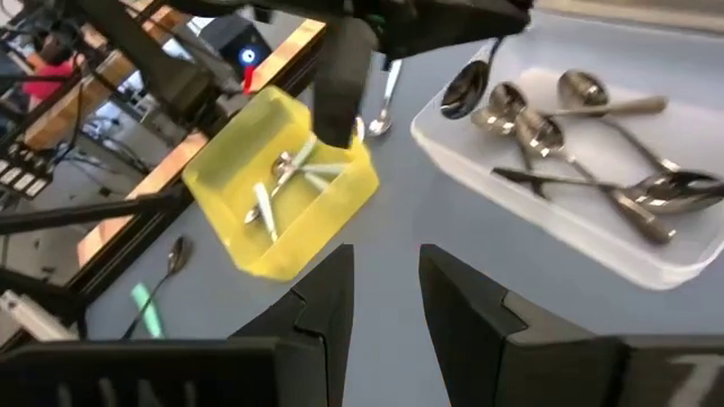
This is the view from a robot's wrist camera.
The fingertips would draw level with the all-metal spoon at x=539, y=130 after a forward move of 277 mm.
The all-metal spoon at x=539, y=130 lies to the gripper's right.
